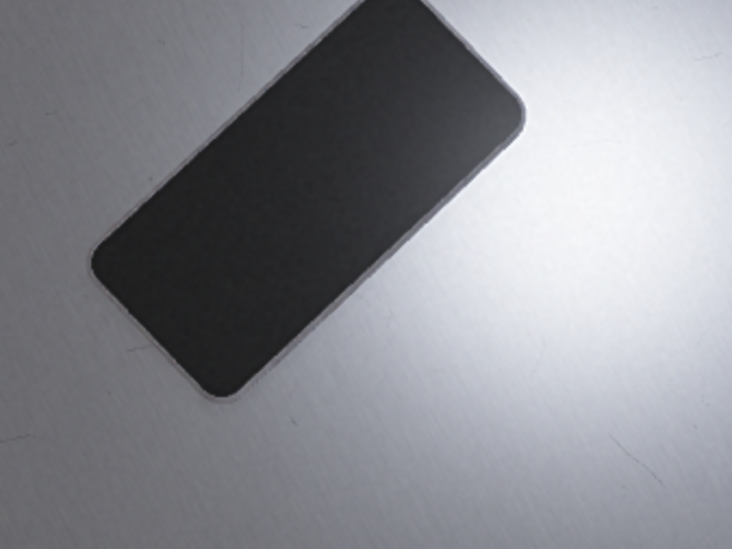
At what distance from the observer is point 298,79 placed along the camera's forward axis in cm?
77.3

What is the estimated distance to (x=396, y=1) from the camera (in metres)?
0.78

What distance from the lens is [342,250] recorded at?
0.77 meters

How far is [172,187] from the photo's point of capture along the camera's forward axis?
2.526ft

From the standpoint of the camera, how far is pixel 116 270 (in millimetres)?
768

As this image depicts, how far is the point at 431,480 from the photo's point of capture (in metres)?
0.77

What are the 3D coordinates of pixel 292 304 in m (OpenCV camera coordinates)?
(-0.026, 0.011, 0.765)

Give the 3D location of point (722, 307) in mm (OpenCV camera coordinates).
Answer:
(129, 12, 769)

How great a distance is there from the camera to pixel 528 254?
2.536ft

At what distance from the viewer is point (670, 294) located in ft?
2.53

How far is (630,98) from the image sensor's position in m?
0.78

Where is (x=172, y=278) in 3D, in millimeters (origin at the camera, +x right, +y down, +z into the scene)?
(-68, 2, 767)
